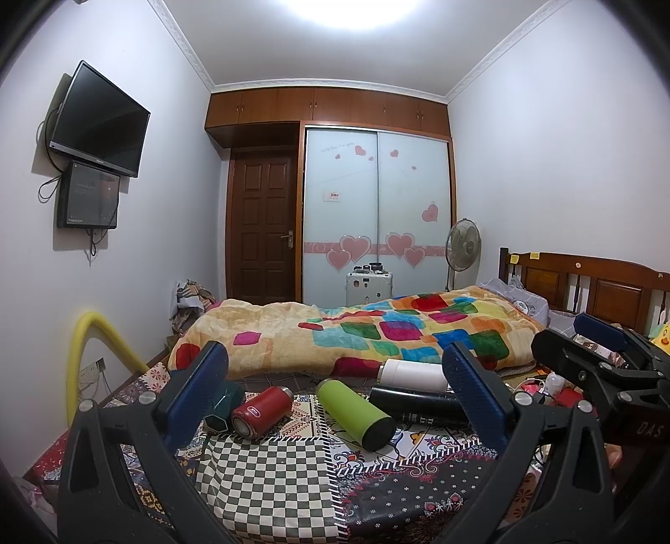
Which has more distance from the camera: the spot at [470, 251] or the spot at [211, 160]? Answer in JSON.

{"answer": "spot at [211, 160]"}

Guess how far the spot at [191, 467] is from the lens. Report lengths in centimeters. Answer in JSON.

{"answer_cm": 24}

What distance is the spot at [323, 237] from the camera at? Report lengths in centimeters. Answer in JSON.

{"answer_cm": 236}

Which one is closer to the lens, the spot at [257, 265] or the spot at [243, 313], in this image? Answer in JSON.

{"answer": "spot at [243, 313]"}

Roughly how far is the spot at [243, 313] from the spot at [211, 160] in the actual scene? Report lengths in centimeters. Answer in JSON.

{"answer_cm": 225}

